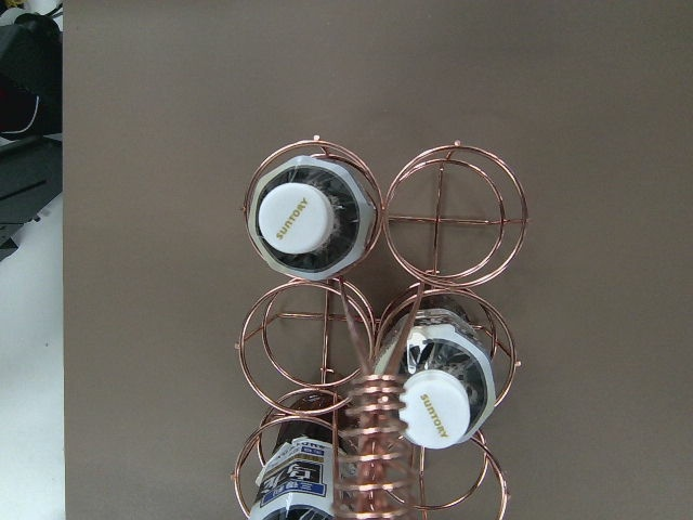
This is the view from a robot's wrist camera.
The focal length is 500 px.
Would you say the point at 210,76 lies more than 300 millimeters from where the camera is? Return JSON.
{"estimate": true}

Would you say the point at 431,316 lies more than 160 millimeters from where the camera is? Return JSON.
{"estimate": true}

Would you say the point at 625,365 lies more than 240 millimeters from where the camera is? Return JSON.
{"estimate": true}

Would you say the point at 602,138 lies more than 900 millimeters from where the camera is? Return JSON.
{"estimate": false}

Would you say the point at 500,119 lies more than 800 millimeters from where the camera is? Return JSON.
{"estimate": false}

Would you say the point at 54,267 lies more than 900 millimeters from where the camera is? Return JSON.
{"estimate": false}

